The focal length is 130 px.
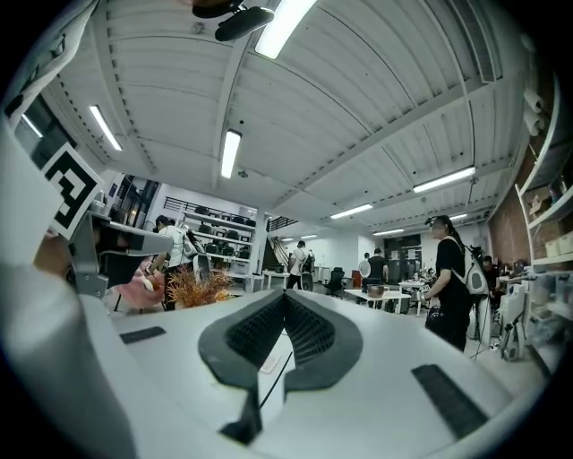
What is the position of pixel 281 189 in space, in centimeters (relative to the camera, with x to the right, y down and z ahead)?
(-13.0, -90.6, 335.2)

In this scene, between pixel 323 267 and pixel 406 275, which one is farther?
pixel 323 267

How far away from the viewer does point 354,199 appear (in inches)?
131.37

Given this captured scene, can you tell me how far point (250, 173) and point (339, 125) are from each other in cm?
200.0

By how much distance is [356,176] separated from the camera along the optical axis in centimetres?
246.3

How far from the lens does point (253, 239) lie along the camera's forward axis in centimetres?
365.7

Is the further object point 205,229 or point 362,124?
point 205,229

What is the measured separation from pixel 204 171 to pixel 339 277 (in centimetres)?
499.5

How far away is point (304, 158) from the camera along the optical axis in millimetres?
2221

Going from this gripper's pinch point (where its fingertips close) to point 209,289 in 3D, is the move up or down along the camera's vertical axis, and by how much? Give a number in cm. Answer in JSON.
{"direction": "down", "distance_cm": 17.1}

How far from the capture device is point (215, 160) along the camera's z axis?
216.2cm

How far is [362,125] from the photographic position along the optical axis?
143.2 cm

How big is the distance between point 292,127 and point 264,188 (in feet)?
6.208

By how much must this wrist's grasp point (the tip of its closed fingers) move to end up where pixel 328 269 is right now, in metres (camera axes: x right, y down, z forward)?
(1.508, 1.547, 4.525)

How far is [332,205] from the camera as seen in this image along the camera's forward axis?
379.0 centimetres

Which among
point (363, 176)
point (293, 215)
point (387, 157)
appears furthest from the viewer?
point (293, 215)

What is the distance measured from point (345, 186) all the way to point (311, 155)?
3.878ft

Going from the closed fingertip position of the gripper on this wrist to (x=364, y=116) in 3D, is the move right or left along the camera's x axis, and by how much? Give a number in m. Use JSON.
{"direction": "right", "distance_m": 1.005}

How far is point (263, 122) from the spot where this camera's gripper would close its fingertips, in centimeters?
213.3

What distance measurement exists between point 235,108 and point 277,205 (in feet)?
9.101

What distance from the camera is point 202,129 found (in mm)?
1667

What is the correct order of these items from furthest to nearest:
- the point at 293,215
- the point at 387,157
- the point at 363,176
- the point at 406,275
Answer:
the point at 293,215 → the point at 406,275 → the point at 363,176 → the point at 387,157

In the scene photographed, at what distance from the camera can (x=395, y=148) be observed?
1.610 meters

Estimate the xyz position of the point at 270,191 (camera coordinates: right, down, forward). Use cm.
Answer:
(-42.0, -89.6, 348.6)

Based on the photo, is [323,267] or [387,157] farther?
[323,267]

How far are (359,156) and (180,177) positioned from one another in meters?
4.196

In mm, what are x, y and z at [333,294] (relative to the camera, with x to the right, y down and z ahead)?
(1589, 2352, 4145)
